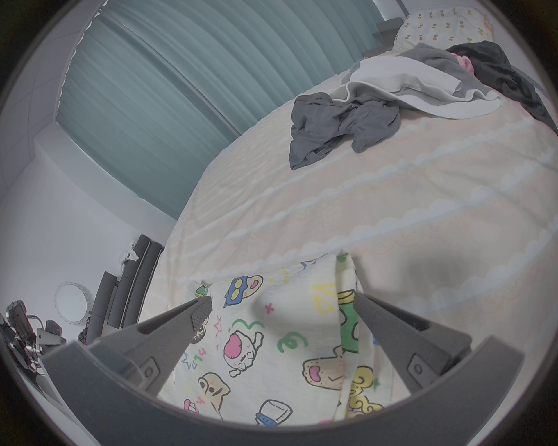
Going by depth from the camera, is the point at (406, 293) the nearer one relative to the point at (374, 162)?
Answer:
Yep
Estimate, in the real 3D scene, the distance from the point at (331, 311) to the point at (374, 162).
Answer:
Roughly 19.9 cm
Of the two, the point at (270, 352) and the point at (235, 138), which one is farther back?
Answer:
The point at (235, 138)
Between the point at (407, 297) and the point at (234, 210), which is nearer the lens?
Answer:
The point at (407, 297)
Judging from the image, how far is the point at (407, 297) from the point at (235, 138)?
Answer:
Roughly 153.1 cm
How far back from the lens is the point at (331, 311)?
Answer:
Roughly 8.6 cm
